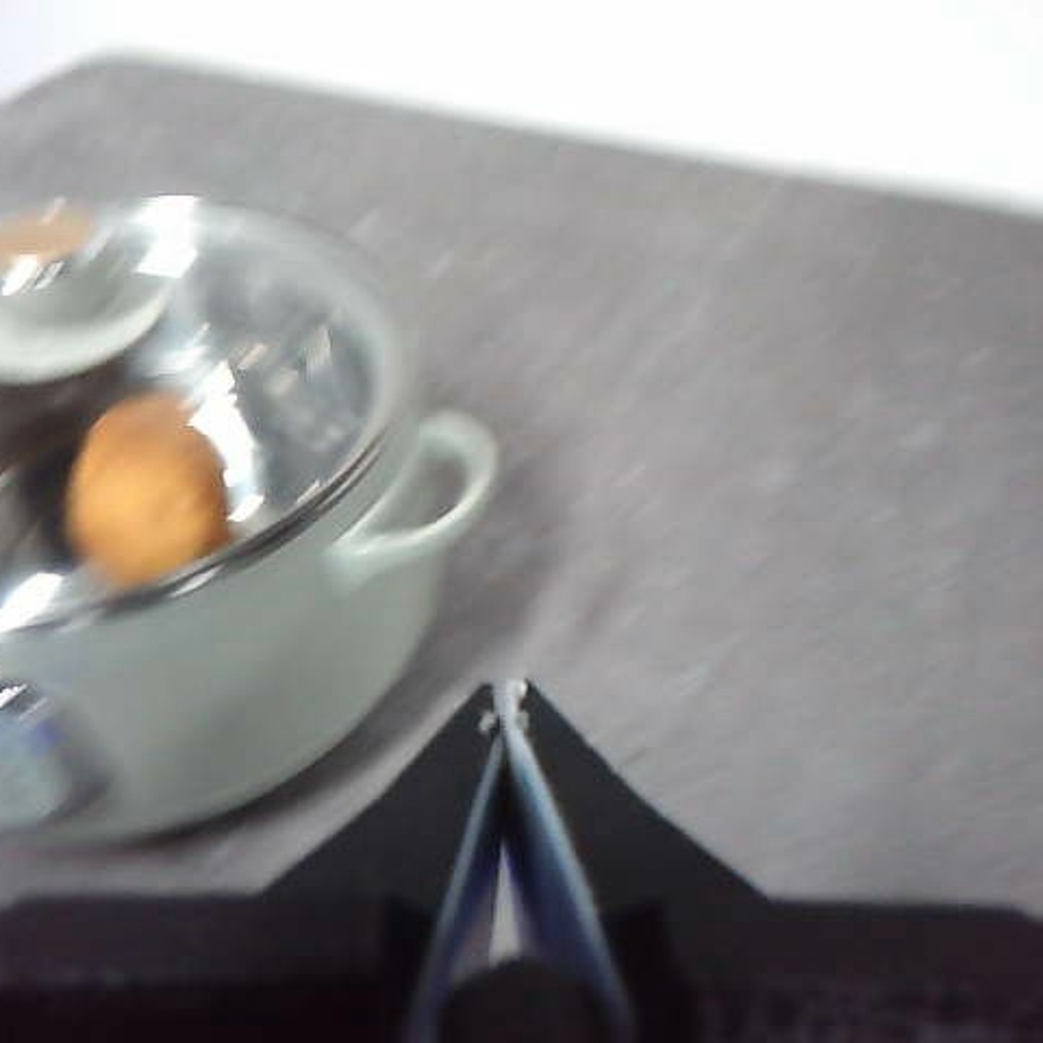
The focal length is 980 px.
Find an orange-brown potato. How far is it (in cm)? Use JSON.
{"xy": [148, 500], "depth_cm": 37.4}
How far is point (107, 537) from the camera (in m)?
0.376
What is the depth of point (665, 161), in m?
0.764
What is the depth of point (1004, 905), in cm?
35.0
